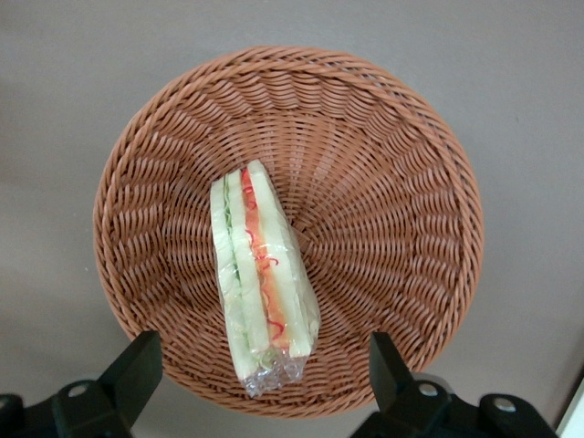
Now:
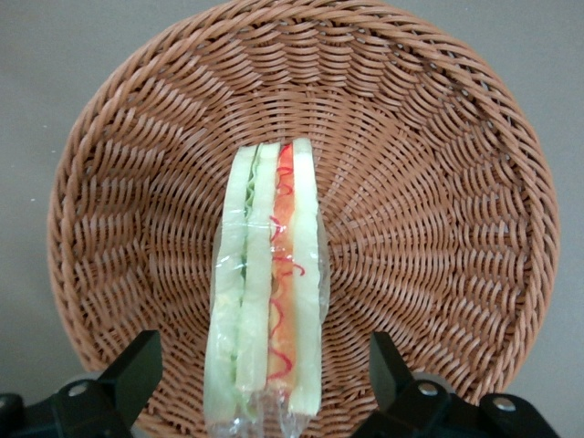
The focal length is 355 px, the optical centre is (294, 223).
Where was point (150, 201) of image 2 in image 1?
[166, 242]
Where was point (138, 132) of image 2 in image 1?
[137, 199]
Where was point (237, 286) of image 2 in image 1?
[235, 286]
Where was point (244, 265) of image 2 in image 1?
[236, 270]
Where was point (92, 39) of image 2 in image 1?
[83, 140]
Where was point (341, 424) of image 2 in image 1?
[364, 361]
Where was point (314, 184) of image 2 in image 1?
[272, 195]
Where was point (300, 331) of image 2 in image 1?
[284, 303]
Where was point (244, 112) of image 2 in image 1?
[207, 154]
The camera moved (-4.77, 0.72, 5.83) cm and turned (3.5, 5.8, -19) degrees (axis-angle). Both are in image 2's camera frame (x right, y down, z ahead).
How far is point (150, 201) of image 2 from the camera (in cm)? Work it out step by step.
Match in image 1: (166, 242)
Lens distortion: small
Corrected for the turn = (166, 242) rotated by (-3.5, -5.8, 19) degrees = (121, 214)
Shift in x = 121 - 150 = -29 px
Pixels from centre = 121 - 294 = -173 px
Depth = (focal length * move right - pixels from centre * move ahead) / shift = (355 * (-4.77) - (-173) * 5.83) / (-29) = (-1693.35 - (-1008.59)) / (-29) = -684.76 / (-29) = 23.6 cm
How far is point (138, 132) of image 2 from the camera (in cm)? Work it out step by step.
Match in image 1: (137, 199)
Lens distortion: small
Corrected for the turn = (137, 199) rotated by (-3.5, -5.8, 19) degrees = (108, 162)
Shift in x = 108 - 138 = -30 px
Pixels from centre = 108 - 294 = -186 px
Depth = (focal length * move right - pixels from centre * move ahead) / shift = (355 * (-4.77) - (-186) * 5.83) / (-30) = (-1693.35 - (-1084.38)) / (-30) = -608.97 / (-30) = 20.3 cm
